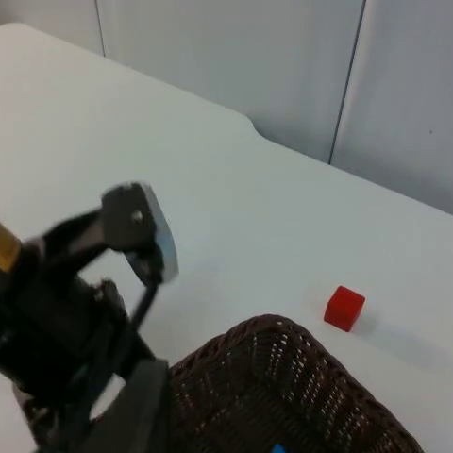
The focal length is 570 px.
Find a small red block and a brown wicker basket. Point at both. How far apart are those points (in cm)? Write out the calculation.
Small red block: pixel (343, 307), depth ≈ 57.1 cm
Brown wicker basket: pixel (262, 387), depth ≈ 53.8 cm
Offset in the image plane ≈ 11.0 cm
Depth offset = 57.1 − 53.8 = 3.3 cm
Straight-line distance = √(offset in the image plane² + depth offset²) = √(11.0² + 3.3²) = 11.5 cm
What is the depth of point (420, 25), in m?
0.591
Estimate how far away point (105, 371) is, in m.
0.301
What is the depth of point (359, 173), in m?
0.770
